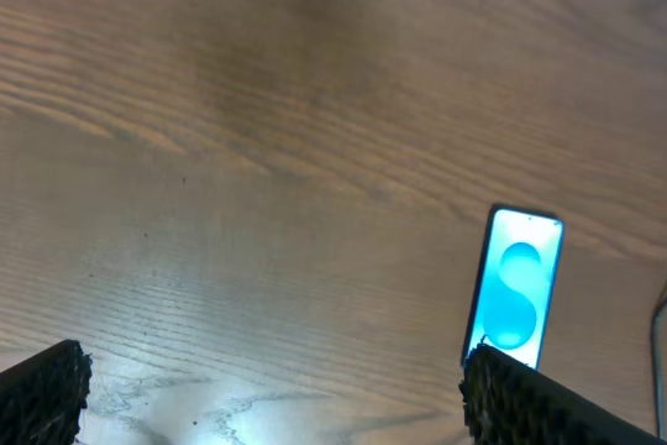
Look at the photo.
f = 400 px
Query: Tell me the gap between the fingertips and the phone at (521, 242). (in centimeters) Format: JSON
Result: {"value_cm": 36.1}
